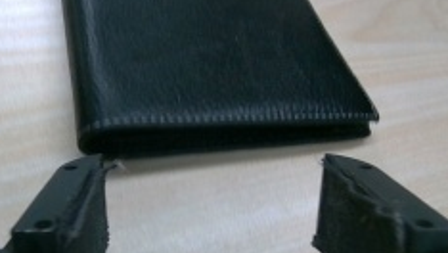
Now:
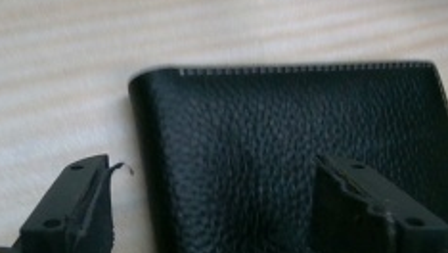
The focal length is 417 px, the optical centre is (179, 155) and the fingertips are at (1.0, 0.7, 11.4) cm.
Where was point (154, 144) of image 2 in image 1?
[75, 9]
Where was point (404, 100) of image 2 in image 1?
out of view
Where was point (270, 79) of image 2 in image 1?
out of view
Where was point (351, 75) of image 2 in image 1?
out of view
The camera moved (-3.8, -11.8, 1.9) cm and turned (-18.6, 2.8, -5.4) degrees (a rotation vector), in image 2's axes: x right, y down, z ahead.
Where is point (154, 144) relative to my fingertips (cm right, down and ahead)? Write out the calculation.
In image 1: (75, 9)
Lens distortion: small
Corrected for the turn = (75, 9) rotated by (18.6, -2.8, 5.4) degrees = (54, -187)
Disparity in y = -187 - 144 = -331 px
Pixels from centre = -187 - 155 = -342 px
Depth = (focal length * move down - pixels from centre * move ahead) / disparity = (417 * (-11.8) - (-342) * 1.9) / (-331) = (-4920.6 - (-649.8)) / (-331) = -4270.8 / (-331) = 12.9 cm
Right of the camera = (x - centre x) * depth / focal length = (154 - 179) * 12.9 / 417 = -0.8 cm
Down from the camera = (y - centre y) * depth / focal length = (144 - 155) * 12.9 / 417 = -0.3 cm
From the fingertips = (right, down, depth) - fingertips = (-0.8, -0.3, 12.9) - (1.0, 0.7, 11.4) = (-1.8, -1.0, 1.5) cm
Is that point where the fingertips would close? no
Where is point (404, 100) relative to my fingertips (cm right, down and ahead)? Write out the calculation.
In image 1: out of view, so can't triangulate
Depth by eye ≈ 15.5 cm
Right of the camera = (x - centre x) * depth / focal length = (404 - 179) * 15.5 / 417 = 8.4 cm
Down from the camera = (y - centre y) * depth / focal length = (100 - 155) * 15.5 / 417 = -2.0 cm
From the fingertips = (right, down, depth) - fingertips = (8.4, -2.0, 15.5) - (1.0, 0.7, 11.4) = (7.4, -2.7, 4.1) cm
Is that point where the fingertips would close? no
